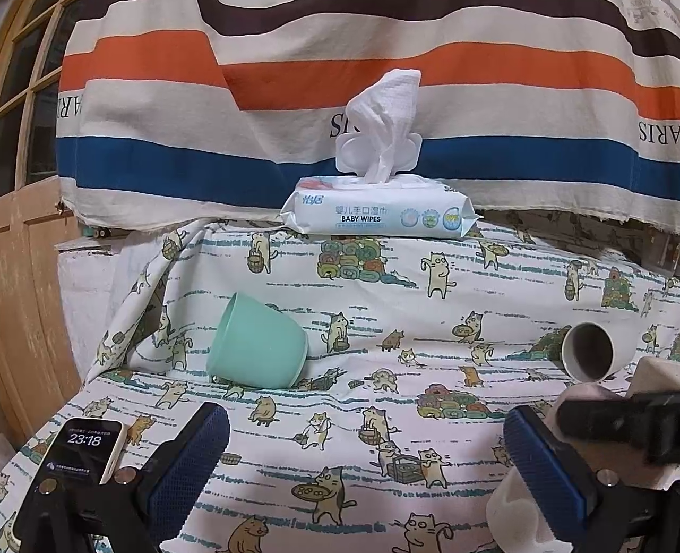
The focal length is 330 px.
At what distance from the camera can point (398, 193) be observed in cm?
34.3

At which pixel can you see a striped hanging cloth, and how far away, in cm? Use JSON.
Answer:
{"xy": [366, 63], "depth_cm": 35.9}

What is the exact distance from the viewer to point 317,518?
0.549 feet

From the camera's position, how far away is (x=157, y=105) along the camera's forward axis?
29.2cm

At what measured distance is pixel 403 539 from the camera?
0.147m

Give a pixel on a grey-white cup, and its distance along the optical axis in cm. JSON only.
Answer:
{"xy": [586, 352], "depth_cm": 35.5}

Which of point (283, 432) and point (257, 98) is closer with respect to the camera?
point (283, 432)

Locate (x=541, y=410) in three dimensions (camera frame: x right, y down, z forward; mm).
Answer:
(212, 137, 275)

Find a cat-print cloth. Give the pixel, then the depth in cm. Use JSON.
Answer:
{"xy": [366, 488], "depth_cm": 19.1}

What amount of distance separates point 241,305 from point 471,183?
1.122 ft

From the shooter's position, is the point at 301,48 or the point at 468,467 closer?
the point at 468,467

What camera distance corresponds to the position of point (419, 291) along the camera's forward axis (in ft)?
1.188

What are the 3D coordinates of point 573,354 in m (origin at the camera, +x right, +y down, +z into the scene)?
(0.322, 0.100, 0.357)

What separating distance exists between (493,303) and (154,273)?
1.288ft

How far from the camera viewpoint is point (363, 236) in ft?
1.180

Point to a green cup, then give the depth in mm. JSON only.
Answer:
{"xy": [255, 342], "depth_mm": 308}

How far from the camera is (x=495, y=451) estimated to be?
0.224 metres

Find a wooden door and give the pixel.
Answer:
[10,222]

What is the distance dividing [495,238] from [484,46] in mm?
286

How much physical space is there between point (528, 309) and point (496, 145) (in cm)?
22.5

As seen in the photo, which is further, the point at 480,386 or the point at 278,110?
the point at 278,110

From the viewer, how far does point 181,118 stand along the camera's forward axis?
31.0cm

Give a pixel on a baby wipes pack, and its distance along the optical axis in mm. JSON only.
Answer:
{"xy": [382, 214], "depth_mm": 341}
